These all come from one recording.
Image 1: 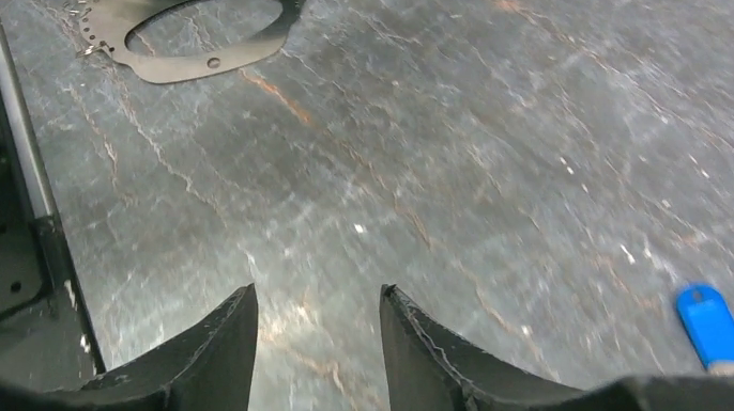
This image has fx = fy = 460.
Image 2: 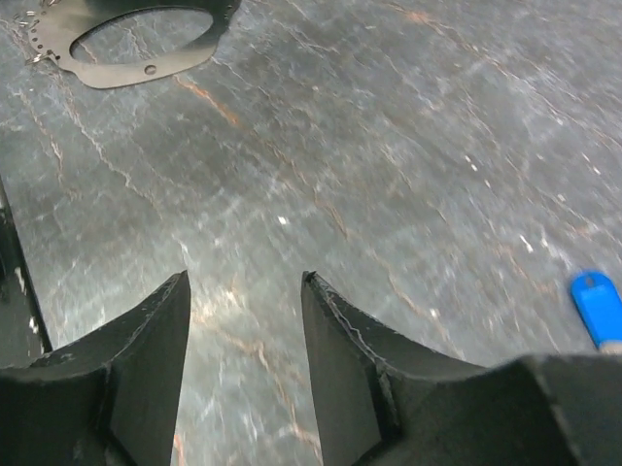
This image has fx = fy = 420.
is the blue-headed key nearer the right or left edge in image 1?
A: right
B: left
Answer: A
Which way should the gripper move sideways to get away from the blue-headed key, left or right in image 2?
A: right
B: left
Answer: B
